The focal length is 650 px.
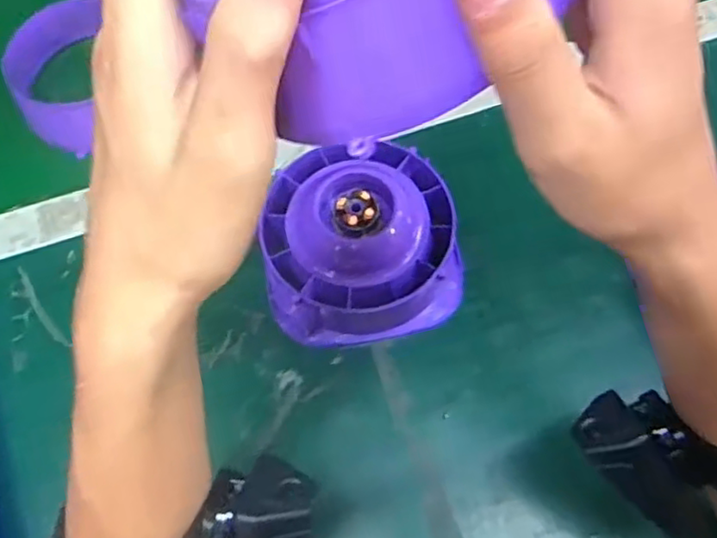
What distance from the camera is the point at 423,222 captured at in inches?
16.80

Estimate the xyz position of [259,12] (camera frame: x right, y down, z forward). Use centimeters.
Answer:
(-2.2, -5.8, 14.4)

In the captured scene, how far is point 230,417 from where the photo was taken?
1.430 feet

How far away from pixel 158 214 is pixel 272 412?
27.2 centimetres

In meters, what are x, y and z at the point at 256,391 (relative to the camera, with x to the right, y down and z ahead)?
(-0.068, 0.082, 0.439)

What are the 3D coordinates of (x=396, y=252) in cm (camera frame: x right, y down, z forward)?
(2.5, -1.1, 42.2)

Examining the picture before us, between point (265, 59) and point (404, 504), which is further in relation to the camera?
point (404, 504)

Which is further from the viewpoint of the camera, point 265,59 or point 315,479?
point 315,479

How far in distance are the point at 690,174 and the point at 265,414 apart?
0.31m

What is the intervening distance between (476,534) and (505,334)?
0.13m

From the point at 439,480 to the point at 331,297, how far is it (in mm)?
137

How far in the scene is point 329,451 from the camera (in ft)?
1.40

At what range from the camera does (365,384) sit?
0.44 meters

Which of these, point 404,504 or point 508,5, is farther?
point 404,504

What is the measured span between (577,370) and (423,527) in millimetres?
144

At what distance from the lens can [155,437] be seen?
0.23m

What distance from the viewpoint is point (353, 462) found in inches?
16.81

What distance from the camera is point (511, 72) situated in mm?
163

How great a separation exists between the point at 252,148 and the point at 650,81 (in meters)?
0.11

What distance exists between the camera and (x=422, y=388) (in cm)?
43.9

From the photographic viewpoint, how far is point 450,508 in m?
0.42
